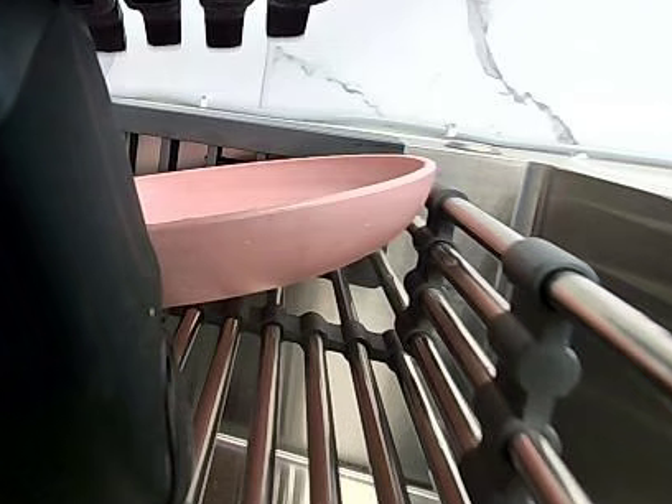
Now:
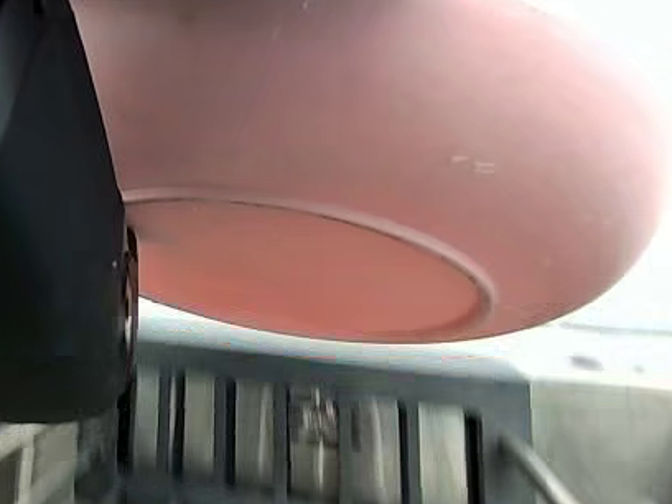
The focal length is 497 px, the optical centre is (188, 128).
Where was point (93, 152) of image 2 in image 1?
on the gripper
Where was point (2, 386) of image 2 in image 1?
on the gripper
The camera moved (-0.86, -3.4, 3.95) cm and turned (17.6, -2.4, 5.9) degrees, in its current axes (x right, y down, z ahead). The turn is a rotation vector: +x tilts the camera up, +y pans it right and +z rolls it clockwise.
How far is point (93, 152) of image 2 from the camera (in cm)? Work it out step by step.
Same point in image 1: it moves with the camera, so can't triangulate
Estimated depth ≈ 6.6 cm
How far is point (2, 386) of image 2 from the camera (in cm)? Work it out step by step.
Same point in image 1: it moves with the camera, so can't triangulate
Estimated depth ≈ 6.8 cm
